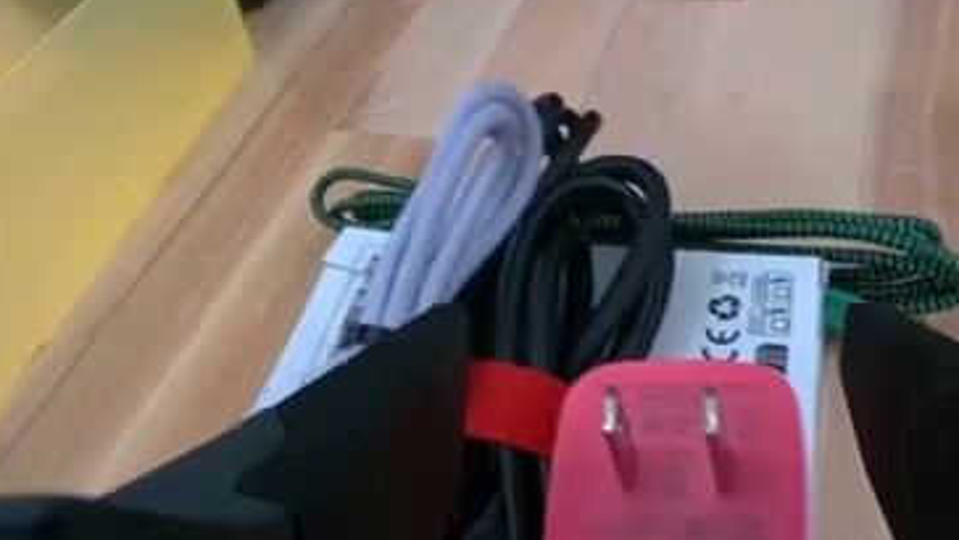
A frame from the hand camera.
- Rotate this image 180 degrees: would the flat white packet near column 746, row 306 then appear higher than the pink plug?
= no
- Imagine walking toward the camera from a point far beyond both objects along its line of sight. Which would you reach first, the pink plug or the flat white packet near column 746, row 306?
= the flat white packet
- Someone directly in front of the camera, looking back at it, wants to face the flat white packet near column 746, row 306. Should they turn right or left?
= left
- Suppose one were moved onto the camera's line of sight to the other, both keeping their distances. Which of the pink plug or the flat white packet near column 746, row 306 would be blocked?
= the flat white packet
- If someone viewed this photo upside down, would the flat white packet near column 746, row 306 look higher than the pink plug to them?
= no
